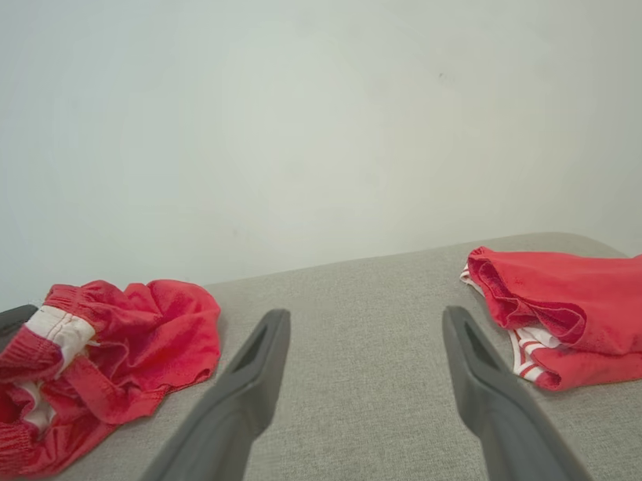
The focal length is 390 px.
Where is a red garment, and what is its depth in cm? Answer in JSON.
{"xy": [113, 347], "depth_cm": 26.9}
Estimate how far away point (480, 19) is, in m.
0.518
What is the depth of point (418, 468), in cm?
21.9
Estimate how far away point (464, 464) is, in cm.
22.0
